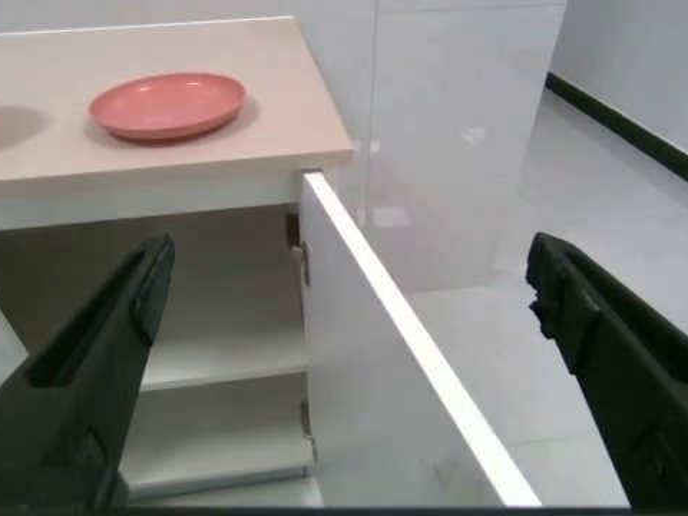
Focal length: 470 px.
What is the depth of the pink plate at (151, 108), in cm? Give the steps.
Actual size ~ 16.4 cm
Opposite edges: (93, 117), (245, 95)
Size in the image = sqrt((245 - 93)**2 + (117 - 95)**2) = 154 px
Depth = focal length * actual size / size in the image = 470 * 16.4 / 154 = 50.1 cm
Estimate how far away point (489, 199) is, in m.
1.261
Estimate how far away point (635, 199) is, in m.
1.640
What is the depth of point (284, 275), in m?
0.835
